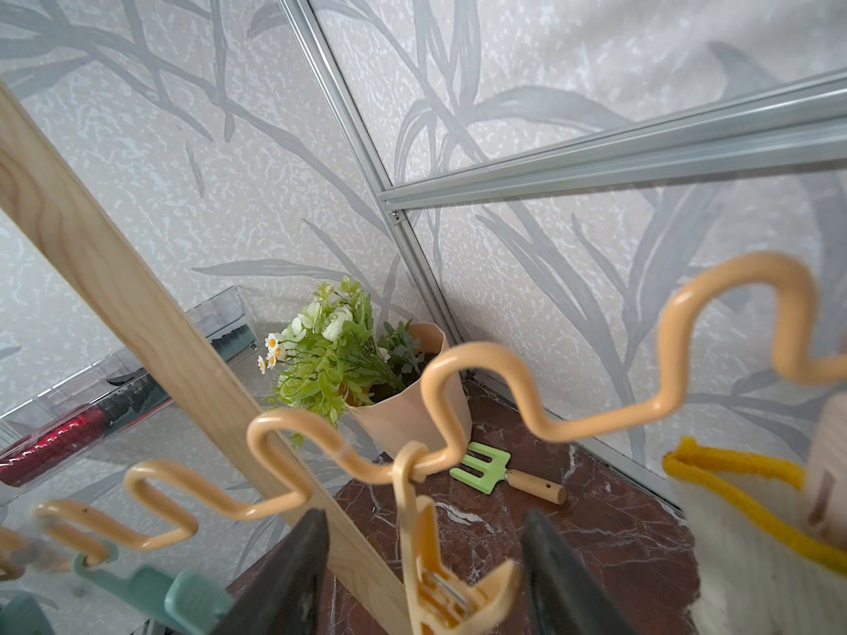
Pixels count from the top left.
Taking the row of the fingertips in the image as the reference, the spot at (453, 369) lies above it.
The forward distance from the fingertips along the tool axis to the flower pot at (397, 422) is 0.345 meters.
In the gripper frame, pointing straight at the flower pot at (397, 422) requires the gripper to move down.
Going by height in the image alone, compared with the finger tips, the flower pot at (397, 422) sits higher.
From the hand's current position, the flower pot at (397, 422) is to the left.
